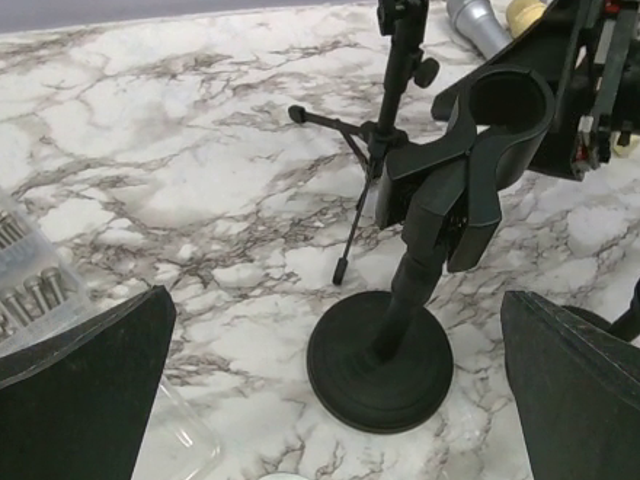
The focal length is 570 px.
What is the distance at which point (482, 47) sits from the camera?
0.635 m

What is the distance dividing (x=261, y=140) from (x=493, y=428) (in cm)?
32.6

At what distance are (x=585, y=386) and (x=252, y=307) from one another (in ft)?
1.215

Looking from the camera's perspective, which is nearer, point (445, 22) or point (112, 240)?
point (112, 240)

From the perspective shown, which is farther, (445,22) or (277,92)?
(445,22)

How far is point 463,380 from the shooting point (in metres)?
0.426

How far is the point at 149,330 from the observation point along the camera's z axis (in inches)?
5.52

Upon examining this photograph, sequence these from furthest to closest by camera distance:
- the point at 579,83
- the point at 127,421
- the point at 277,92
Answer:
the point at 277,92 → the point at 579,83 → the point at 127,421

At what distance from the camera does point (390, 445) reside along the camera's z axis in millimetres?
395

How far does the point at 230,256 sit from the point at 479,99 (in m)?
0.266

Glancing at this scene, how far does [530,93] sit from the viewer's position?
26.3 centimetres

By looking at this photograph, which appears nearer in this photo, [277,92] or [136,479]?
[136,479]

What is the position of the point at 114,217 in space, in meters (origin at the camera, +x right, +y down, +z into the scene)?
(-0.169, -0.019, 0.484)

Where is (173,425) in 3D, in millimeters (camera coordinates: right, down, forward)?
(-98, 125, 392)

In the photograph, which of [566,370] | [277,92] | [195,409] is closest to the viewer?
[566,370]

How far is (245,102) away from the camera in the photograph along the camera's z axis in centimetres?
57.3

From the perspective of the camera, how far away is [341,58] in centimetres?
62.5

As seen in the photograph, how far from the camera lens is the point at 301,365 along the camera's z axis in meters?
0.424

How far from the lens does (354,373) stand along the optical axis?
1.331 ft

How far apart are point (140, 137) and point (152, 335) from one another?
0.431m

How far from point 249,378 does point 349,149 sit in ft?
0.800

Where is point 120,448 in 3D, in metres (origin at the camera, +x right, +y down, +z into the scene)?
(-0.042, 0.044, 0.123)

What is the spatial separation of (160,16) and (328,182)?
0.951ft
